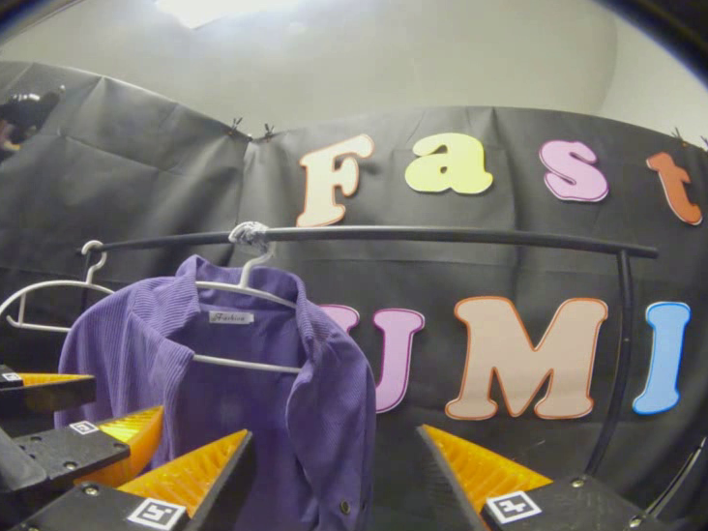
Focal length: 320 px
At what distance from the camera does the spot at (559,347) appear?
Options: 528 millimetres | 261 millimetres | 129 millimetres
528 millimetres
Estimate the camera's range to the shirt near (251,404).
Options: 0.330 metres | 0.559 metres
0.330 metres
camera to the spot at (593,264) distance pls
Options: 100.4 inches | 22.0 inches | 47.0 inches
22.0 inches
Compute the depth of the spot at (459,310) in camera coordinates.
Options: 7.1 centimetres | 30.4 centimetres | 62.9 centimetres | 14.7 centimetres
62.9 centimetres
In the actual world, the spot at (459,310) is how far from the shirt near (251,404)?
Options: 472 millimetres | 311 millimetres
472 millimetres
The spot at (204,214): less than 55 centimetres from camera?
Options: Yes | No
No
